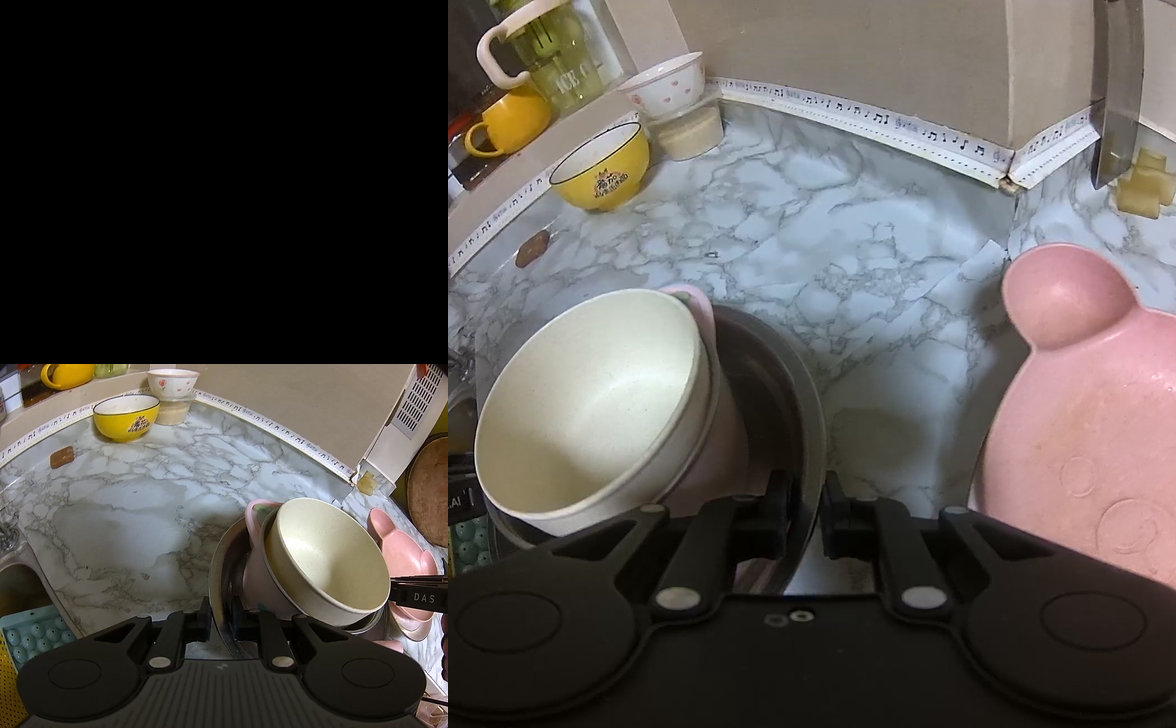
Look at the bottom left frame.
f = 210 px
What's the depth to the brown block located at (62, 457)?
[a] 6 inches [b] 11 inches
b
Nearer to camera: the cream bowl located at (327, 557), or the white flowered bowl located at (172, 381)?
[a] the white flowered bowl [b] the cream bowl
b
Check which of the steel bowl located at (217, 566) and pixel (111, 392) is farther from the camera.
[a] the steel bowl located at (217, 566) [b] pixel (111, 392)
b
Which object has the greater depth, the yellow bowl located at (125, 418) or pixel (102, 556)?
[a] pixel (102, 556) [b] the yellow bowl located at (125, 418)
b
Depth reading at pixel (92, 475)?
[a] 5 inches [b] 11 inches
b
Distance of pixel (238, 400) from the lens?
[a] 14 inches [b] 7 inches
a
